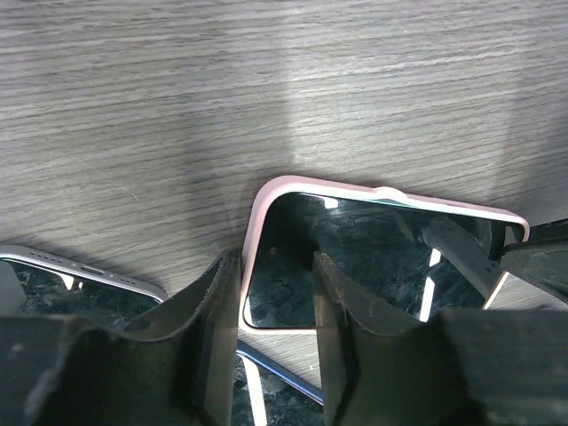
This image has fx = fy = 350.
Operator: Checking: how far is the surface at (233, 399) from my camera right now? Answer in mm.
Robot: It's 183 mm away.
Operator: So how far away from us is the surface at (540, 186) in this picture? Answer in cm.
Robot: Estimated at 19.0 cm.
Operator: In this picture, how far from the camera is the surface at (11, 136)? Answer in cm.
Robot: Its depth is about 11.0 cm.
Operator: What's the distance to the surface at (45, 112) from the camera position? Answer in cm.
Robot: Roughly 11.0 cm from the viewpoint.
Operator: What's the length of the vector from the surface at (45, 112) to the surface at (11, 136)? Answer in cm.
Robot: Just about 1.4 cm.
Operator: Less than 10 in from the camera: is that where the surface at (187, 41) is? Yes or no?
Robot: Yes.
